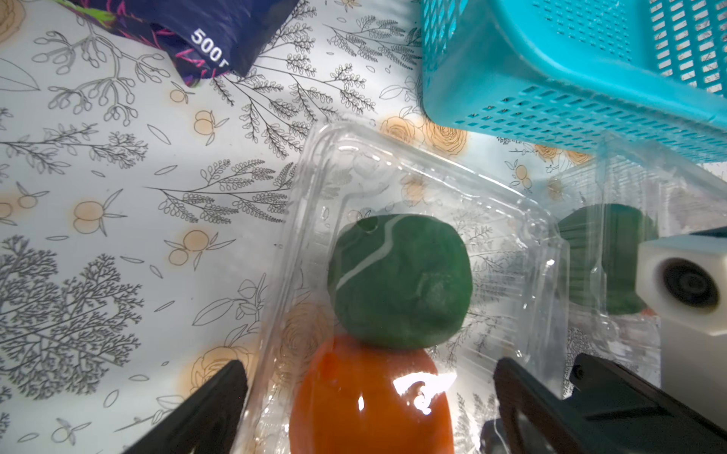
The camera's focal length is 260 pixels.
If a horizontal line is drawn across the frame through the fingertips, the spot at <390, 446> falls below it.
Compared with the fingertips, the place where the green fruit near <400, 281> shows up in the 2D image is higher.
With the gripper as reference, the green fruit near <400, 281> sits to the right.
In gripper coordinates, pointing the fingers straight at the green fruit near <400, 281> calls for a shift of 0.5 inches right and 0.8 inches up.
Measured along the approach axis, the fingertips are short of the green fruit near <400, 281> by 0.8 inches.
